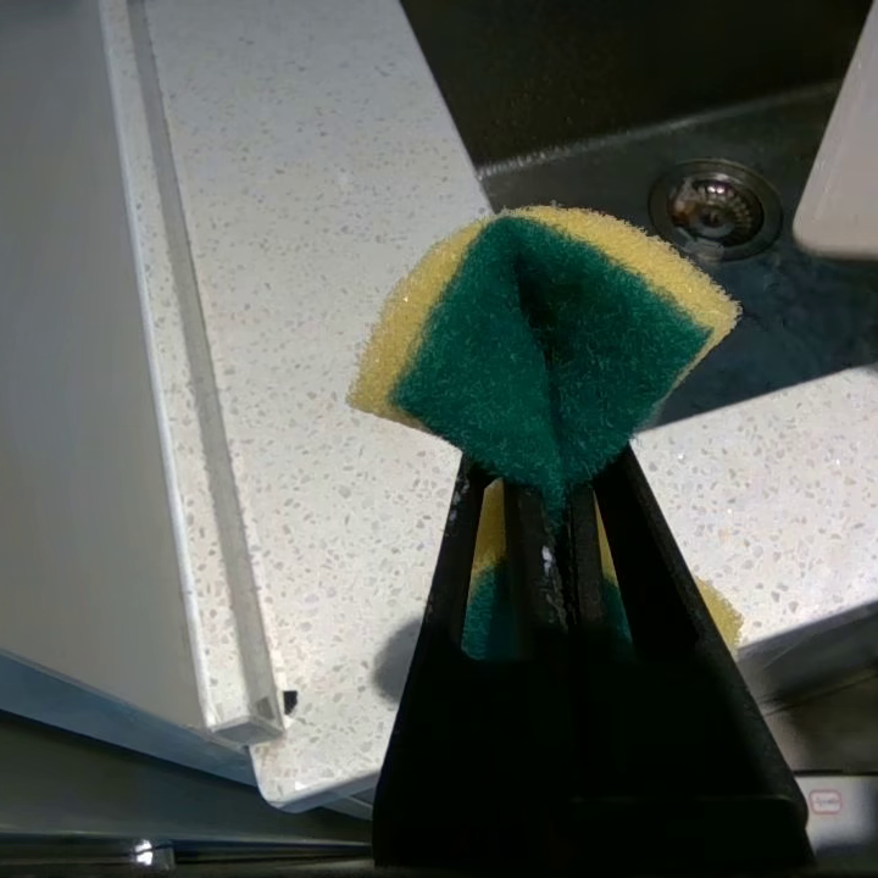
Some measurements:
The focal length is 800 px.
* **the sink drain span across:** 12 cm
* **camera-to-sink drain distance:** 72 cm
